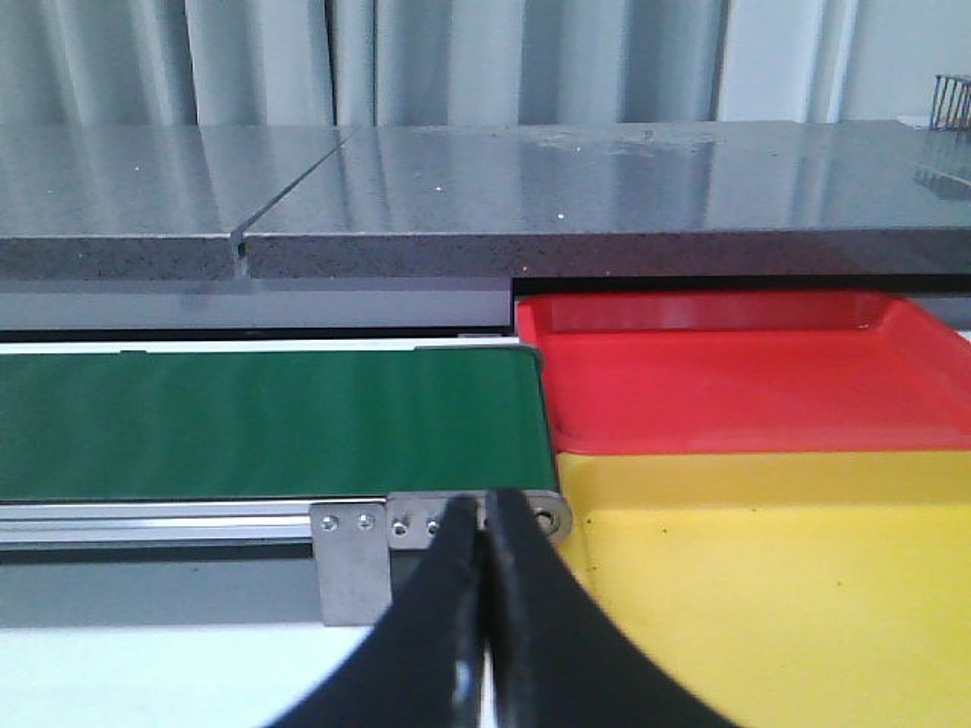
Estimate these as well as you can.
How far left/right must the TCP travel to sit in line with the yellow tray at x=797, y=584 (mm)?
Answer:
150 mm to the right.
In the approach direction, what's the distance between the fingertips and the yellow tray at x=797, y=584 (mm)?
Answer:
207 mm.
Give me the depth of the green conveyor belt at x=267, y=423. Report lengths in mm.
Answer:
386 mm.
Identify whether the green conveyor belt at x=267, y=423 is left or right of the gripper in the image.
Answer:
Left.
